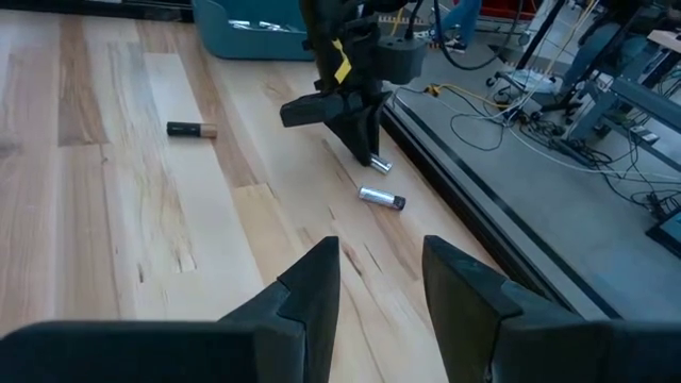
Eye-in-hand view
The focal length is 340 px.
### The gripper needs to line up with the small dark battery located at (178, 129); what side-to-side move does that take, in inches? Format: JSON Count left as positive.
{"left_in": 7.3}

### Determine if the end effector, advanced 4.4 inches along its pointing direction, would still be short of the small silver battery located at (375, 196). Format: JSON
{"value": true}

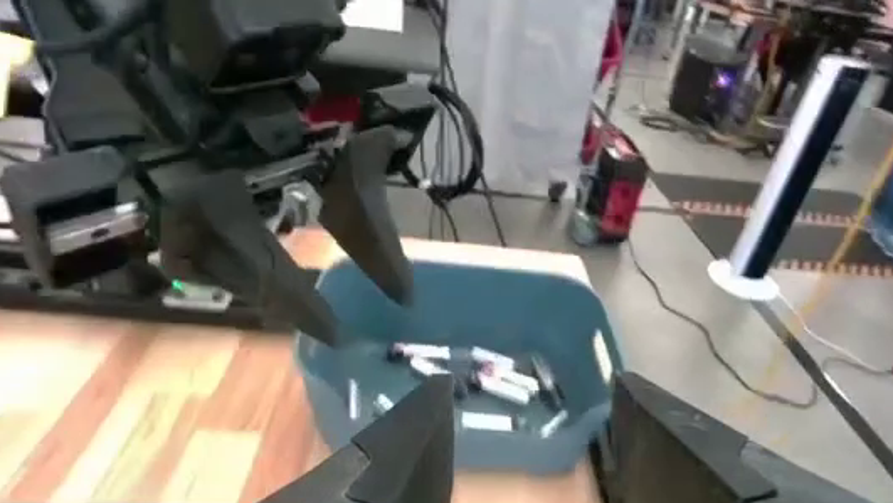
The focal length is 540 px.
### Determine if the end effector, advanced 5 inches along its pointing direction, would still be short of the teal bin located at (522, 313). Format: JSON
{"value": true}

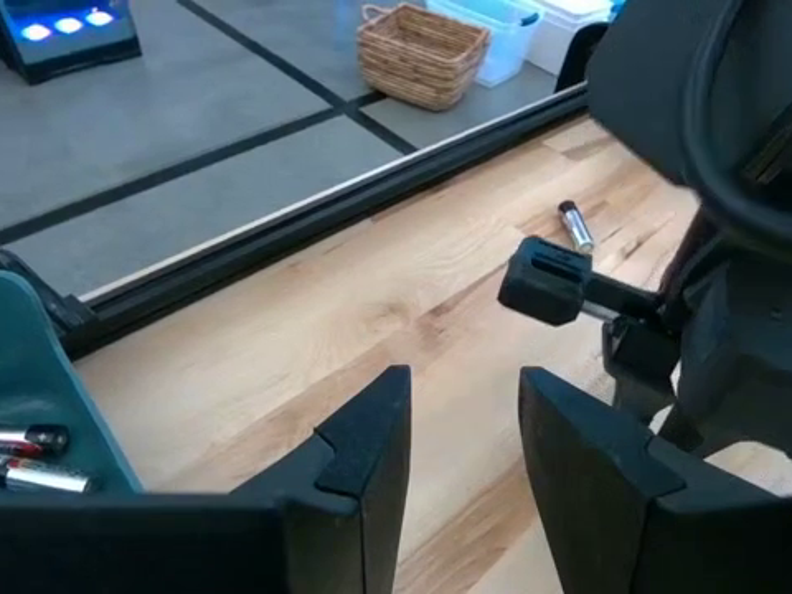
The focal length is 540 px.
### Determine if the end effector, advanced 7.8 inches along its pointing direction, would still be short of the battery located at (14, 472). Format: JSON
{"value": false}

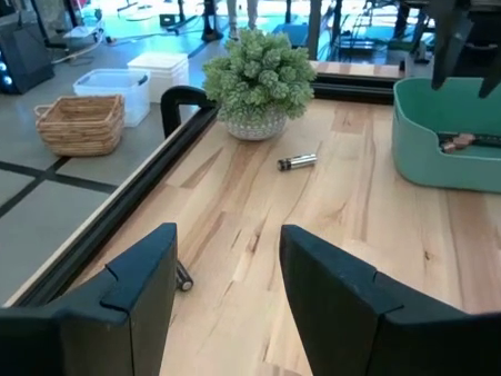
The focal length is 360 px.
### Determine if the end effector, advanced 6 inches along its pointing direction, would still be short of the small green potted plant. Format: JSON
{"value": true}

